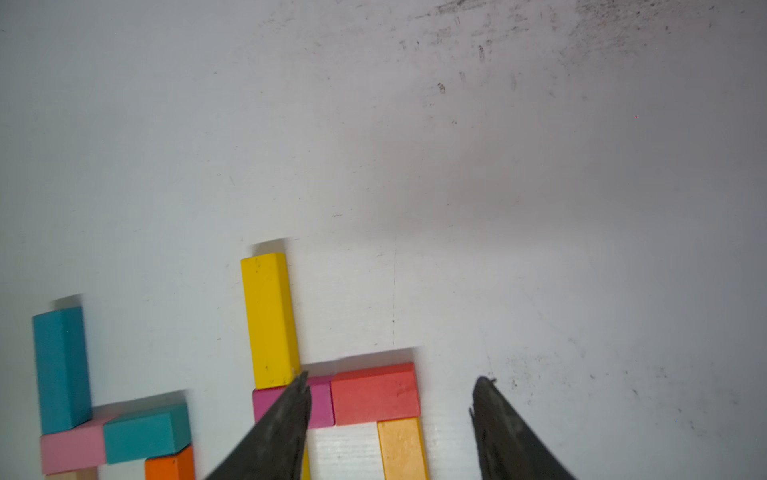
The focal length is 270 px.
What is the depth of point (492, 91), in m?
0.21
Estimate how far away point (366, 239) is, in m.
0.21
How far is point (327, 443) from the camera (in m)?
0.20
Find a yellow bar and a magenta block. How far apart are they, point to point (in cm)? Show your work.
Yellow bar: at (265, 269), depth ≈ 20.3 cm
Magenta block: at (265, 397), depth ≈ 19.6 cm
Gap across the image ≈ 8.6 cm
Depth gap = 20.3 − 19.6 = 0.7 cm
Straight-line distance = √(gap across the image² + depth gap²) = √(8.6² + 0.7²) = 8.6 cm
